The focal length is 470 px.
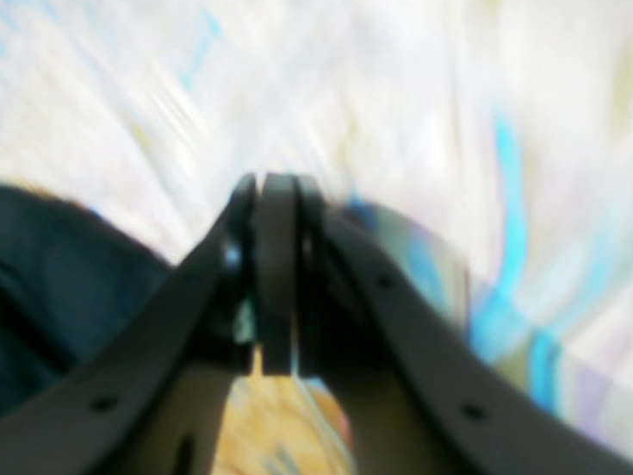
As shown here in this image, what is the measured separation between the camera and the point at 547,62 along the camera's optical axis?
11.4cm

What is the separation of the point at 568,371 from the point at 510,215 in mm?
37

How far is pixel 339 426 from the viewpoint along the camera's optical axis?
133mm

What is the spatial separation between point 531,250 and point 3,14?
34.2cm

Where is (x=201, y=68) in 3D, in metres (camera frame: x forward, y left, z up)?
(0.179, 0.045, 0.065)

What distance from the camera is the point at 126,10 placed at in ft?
0.696

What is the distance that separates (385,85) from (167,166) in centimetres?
9.4

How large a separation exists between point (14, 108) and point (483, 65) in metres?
0.266

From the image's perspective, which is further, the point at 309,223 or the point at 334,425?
the point at 334,425

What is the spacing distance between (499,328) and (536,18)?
7.4cm

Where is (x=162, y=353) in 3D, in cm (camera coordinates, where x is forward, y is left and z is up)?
(6.6, 2.2, -1.7)

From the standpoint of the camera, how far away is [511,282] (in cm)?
11.5

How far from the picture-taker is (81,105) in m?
0.226

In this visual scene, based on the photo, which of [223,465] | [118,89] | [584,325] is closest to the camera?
[584,325]

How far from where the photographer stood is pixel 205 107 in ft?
0.578

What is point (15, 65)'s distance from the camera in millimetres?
272

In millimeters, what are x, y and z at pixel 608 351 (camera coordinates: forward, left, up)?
(104, -61, -24)

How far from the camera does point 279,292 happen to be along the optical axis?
0.091 meters

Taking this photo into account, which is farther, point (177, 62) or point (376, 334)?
point (177, 62)

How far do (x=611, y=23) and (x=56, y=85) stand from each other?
0.245 m

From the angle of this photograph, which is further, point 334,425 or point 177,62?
point 177,62

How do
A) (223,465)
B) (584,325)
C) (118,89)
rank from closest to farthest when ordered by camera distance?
(584,325) < (223,465) < (118,89)

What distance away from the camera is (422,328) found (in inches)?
2.87
